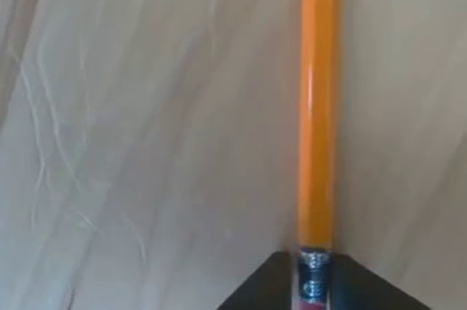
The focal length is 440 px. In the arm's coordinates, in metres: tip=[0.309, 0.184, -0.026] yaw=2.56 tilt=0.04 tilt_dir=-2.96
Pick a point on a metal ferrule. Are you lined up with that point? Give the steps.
Metal ferrule: pixel (312, 265)
Where the gripper would land: (309, 291)
Gap right in the image ≈ -0.001 m
Gap up in the image ≈ 0.014 m
Image right, in the arm's axes = (cos(yaw), sin(yaw)) = (cos(2.56), sin(2.56)) = (-0.836, 0.549)
Image up, in the arm's axes = (-sin(yaw), cos(yaw)) = (-0.549, -0.836)
Move = gap right × image right + gap up × image up = -0.001 × (-0.836, 0.549) + 0.014 × (-0.549, -0.836) = (-0.007, -0.012) m
Goal = tip + move = (0.309, 0.184) + (-0.007, -0.012) = (0.302, 0.172) m
Distance to move = √((-0.007)² + (-0.012)²) = 0.014 m
Lined up (within 0.02 m)? 0.014 < 0.02, so yes
